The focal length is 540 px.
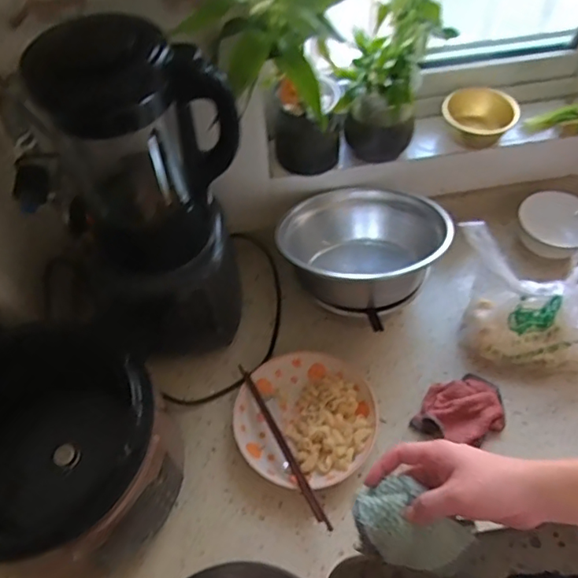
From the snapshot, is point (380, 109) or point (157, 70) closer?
point (157, 70)

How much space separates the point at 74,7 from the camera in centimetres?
60.0

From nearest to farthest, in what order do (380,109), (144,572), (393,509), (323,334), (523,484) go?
(523,484) < (393,509) < (144,572) < (380,109) < (323,334)

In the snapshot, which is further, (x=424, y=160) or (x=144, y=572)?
(x=424, y=160)

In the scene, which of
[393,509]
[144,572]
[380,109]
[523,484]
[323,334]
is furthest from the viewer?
[323,334]

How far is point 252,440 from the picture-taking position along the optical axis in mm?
759

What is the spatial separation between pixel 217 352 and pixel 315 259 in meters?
0.21

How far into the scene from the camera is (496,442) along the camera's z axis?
2.485 feet

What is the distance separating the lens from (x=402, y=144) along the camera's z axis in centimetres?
84.5

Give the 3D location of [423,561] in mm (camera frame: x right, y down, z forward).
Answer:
(130, 263, 523)

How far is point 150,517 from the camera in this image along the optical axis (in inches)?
24.65

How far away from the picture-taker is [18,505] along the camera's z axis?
0.66m

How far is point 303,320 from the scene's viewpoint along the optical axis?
2.843 ft

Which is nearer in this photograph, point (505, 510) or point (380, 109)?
point (505, 510)

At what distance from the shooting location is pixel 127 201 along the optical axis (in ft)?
2.12

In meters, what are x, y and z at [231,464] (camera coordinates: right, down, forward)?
(-0.080, 0.246, 0.755)

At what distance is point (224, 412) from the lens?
0.80m

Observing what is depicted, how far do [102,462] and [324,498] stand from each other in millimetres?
301

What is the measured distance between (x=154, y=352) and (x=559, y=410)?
0.58 metres

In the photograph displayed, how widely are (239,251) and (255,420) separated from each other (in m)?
0.29

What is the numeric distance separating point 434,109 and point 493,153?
13.5 centimetres

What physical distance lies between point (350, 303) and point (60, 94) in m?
0.46

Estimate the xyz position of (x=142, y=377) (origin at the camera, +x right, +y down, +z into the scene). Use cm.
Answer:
(-16.7, 10.0, 61.3)
